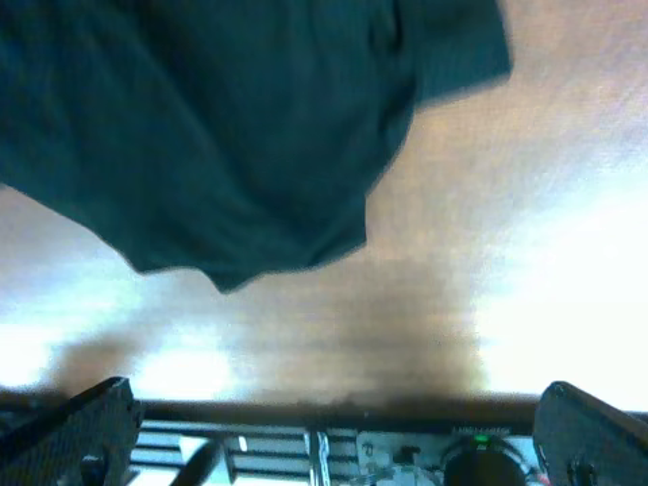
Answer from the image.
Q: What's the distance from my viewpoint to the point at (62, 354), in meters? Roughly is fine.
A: 0.46 m
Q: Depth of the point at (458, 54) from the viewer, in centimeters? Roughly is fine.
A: 29 cm
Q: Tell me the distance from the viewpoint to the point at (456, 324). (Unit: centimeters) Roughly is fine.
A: 34 cm
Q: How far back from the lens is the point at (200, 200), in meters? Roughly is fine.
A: 0.35 m
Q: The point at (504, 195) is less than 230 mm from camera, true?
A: no
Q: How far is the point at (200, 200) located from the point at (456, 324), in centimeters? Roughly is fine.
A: 23 cm
